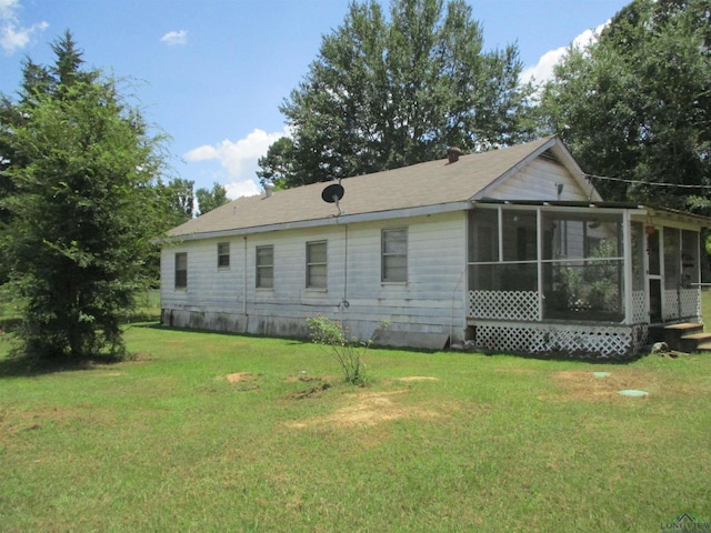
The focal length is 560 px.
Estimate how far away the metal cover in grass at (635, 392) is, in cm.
684.6
